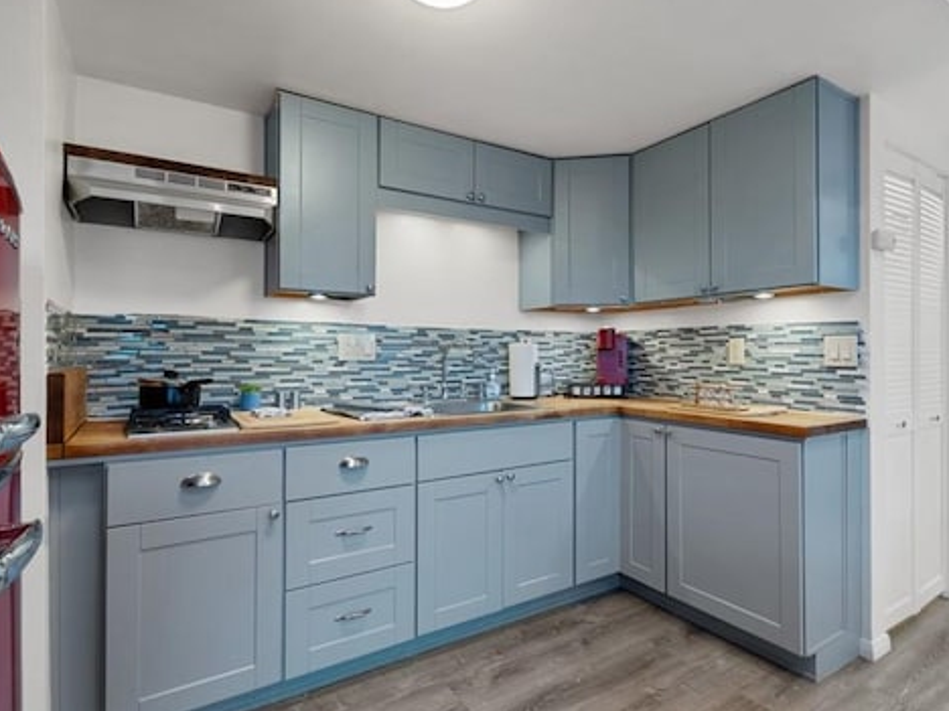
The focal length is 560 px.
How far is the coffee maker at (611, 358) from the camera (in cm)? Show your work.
Opposite edges: (611, 328), (611, 386)
Real size ≈ 33.5 cm
Size in the image = 386 − 328 = 58 px
Distance = focal length × real size ÷ size in the image = 560 × 33.5 ÷ 58 = 323.4 cm
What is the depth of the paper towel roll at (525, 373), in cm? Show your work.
Opposite edges: (523, 339), (523, 399)
Real size ≈ 31.7 cm
Size in the image = 399 − 339 = 60 px
Distance = focal length × real size ÷ size in the image = 560 × 31.7 ÷ 60 = 295.9 cm
